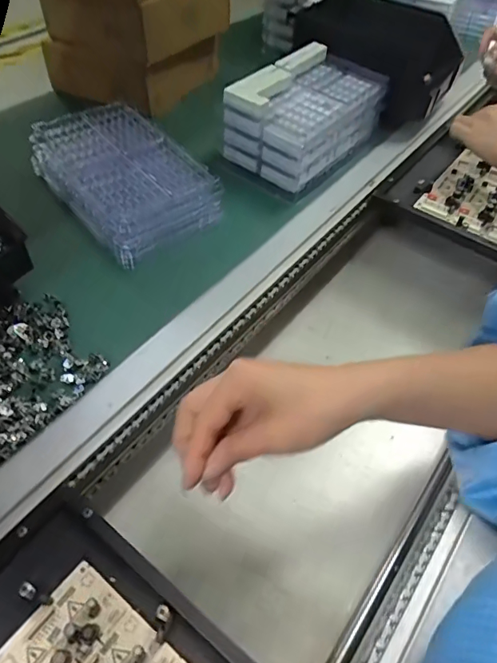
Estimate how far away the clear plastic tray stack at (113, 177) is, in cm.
54.8
